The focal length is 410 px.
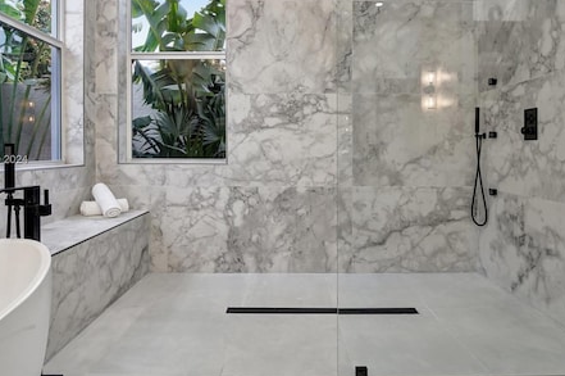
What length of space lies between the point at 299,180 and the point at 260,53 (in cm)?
104

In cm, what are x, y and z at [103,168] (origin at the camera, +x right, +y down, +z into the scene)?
(-145, -16, 330)

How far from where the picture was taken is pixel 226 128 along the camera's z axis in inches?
131

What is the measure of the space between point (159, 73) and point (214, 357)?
7.79 feet

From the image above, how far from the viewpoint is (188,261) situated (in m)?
3.31

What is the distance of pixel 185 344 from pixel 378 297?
98cm

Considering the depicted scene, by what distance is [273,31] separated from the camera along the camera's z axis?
318cm

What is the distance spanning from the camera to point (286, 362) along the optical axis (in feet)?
6.41

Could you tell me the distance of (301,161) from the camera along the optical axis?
10.7 ft

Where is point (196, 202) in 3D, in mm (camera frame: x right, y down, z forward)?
(-686, 107, 3296)

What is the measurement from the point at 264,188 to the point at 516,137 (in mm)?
1785

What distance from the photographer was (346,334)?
1.94 m

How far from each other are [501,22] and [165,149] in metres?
2.58

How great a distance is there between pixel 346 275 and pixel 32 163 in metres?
2.16

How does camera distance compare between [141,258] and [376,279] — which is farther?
[141,258]

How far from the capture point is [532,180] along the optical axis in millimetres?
2178

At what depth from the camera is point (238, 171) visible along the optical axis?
10.8 feet

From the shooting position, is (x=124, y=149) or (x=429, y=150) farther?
(x=124, y=149)

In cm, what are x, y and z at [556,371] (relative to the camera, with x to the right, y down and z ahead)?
(118, 78, 186)

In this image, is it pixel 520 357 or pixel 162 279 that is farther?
pixel 162 279

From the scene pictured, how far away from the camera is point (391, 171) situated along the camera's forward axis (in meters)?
2.00
